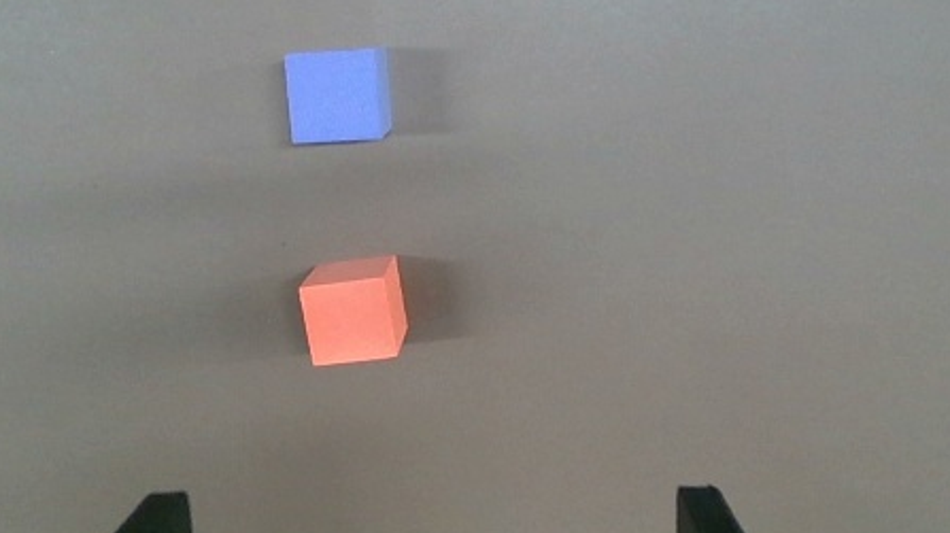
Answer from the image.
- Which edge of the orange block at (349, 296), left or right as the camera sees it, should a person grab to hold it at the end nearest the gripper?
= right
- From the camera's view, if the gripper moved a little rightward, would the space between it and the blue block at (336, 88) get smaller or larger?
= larger
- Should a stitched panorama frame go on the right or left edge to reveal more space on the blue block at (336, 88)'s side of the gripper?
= left
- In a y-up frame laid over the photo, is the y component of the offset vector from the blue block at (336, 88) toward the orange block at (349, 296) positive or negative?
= negative
